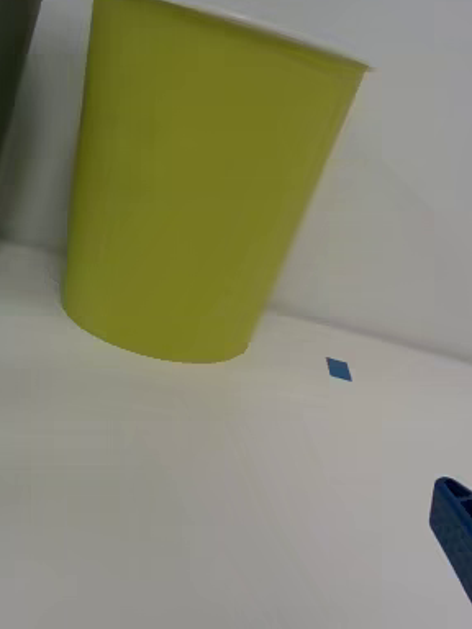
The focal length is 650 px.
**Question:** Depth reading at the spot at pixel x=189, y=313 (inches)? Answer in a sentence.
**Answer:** Along the camera's viewing axis, the spot at pixel x=189, y=313 is 17.8 inches out.

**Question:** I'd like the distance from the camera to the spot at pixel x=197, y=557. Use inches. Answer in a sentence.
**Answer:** The distance from the camera to the spot at pixel x=197, y=557 is 11.3 inches.

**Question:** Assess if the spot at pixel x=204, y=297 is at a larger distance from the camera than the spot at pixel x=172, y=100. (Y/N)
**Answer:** Y.

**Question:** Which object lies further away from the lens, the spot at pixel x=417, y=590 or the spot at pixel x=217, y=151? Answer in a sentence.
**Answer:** Between the spot at pixel x=417, y=590 and the spot at pixel x=217, y=151, the one lying at greater depth is the spot at pixel x=217, y=151.

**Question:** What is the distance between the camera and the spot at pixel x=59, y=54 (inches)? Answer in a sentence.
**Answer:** From the lens, the spot at pixel x=59, y=54 is about 21.0 inches away.

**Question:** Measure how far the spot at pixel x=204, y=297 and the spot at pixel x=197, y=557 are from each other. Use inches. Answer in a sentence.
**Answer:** A string stretched from the spot at pixel x=204, y=297 to the spot at pixel x=197, y=557 would measure 8.0 inches.

